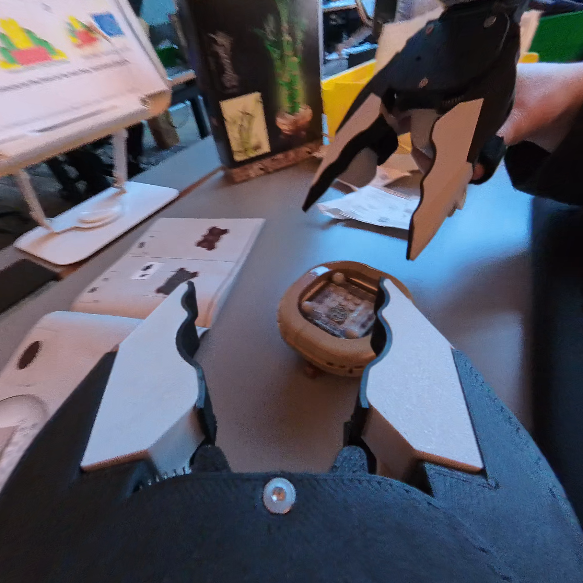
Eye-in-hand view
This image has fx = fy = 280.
Depth comparison between the spot at (503, 190) and the spot at (88, 357): which is farther? The spot at (503, 190).
i need the depth for the spot at (105, 243)
Report lengths in centimeters. Around 40.2 centimetres.
Could you estimate how much farther the spot at (377, 225) is from the camera than the spot at (558, 182)? Report lengths in centimeters. Just about 11.6 centimetres.
Does the camera see the spot at (549, 6) from a shorter distance than the spot at (263, 4)? True or false? false
how far away is the spot at (558, 182) from the spot at (105, 243)
Report lengths in centimeters. I'd say 52.4 centimetres.
How far apart, point to point, are the spot at (88, 357) and the spot at (549, 6)? Report lengths in centimeters. Just about 113.8 centimetres.
